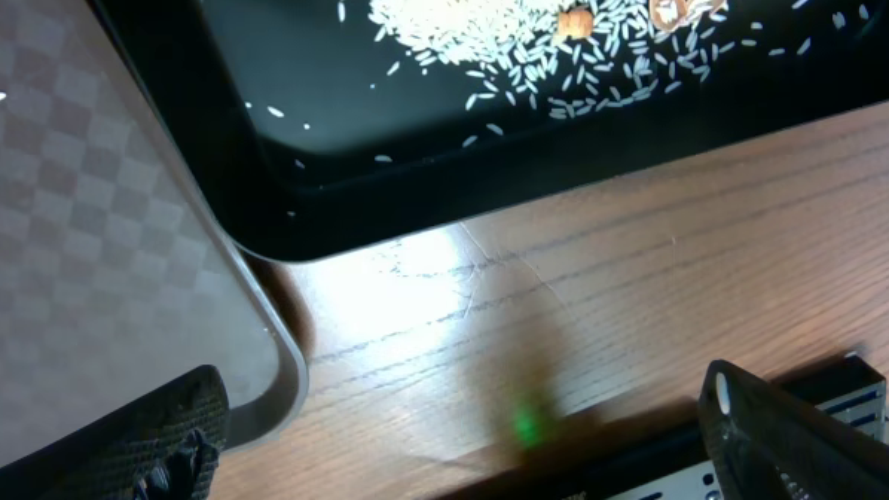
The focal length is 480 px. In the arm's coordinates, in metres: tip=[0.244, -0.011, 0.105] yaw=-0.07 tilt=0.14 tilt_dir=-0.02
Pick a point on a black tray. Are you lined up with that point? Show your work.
Black tray: at (228, 33)
Going straight down, the gripper lands at: (422, 241)
Offset right in the image ≈ -0.063 m
Offset up in the image ≈ 0.066 m
Image right, in the arm's axes = (cos(yaw), sin(yaw)) = (cos(-0.07), sin(-0.07)) = (0.998, -0.070)
Image up, in the arm's axes = (-sin(yaw), cos(yaw)) = (0.070, 0.998)
Move = offset right × image right + offset up × image up = -0.063 × (0.998, -0.070) + 0.066 × (0.070, 0.998) = (-0.058, 0.070) m
Target = tip + move = (0.244, -0.011) + (-0.058, 0.070) = (0.186, 0.059) m
Distance to move = √((-0.058)² + 0.070²) = 0.091 m
Lined up (within 0.02 m)? 0.091 ≥ 0.02, so no
